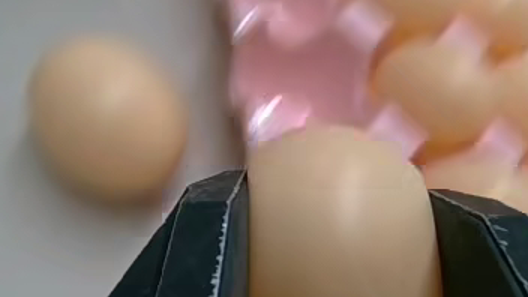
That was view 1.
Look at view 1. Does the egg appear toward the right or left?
Left.

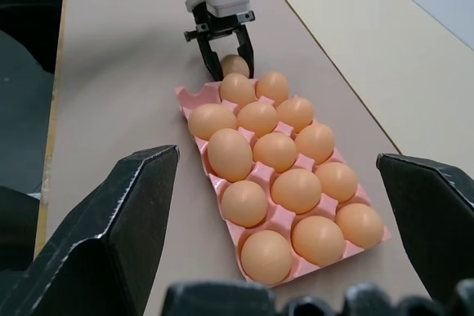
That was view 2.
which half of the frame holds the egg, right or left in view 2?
Right.

